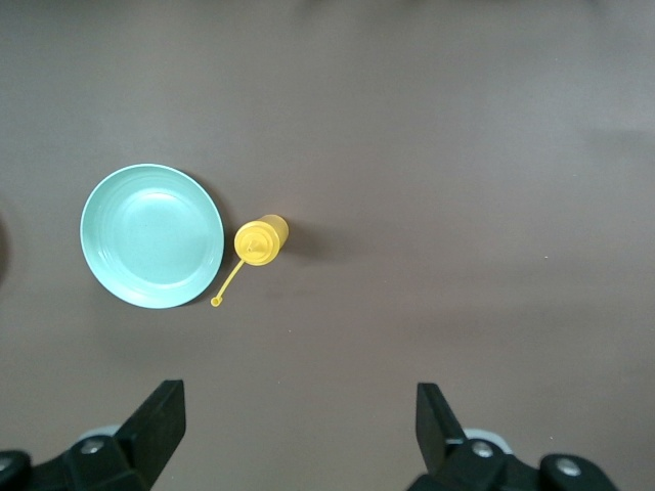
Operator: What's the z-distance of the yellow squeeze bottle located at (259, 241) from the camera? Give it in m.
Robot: Roughly 0.410 meters.
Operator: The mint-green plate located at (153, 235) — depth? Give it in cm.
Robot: The depth is 55.7 centimeters.
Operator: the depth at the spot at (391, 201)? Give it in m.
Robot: It's about 0.548 meters away.
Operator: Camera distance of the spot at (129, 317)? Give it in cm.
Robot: Estimated at 58.3 centimeters.
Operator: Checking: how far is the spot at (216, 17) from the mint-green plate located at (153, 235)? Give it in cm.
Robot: Roughly 30.6 centimeters.
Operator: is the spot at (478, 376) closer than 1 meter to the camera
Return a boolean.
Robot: True
